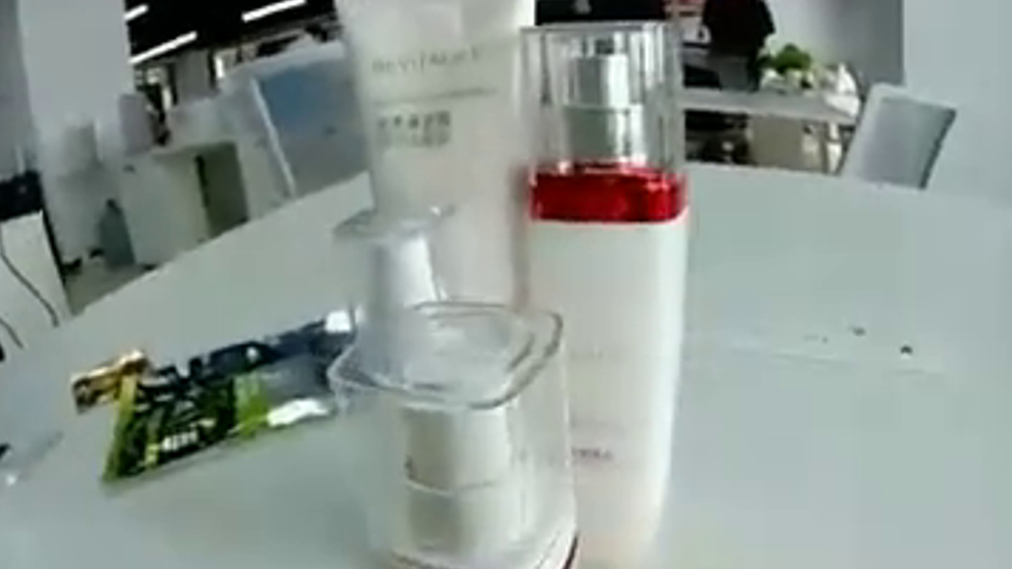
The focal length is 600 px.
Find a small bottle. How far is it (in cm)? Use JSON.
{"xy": [604, 86], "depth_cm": 13.1}
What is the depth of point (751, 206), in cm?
59.4
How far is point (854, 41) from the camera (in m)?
4.14
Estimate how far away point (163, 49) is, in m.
4.34
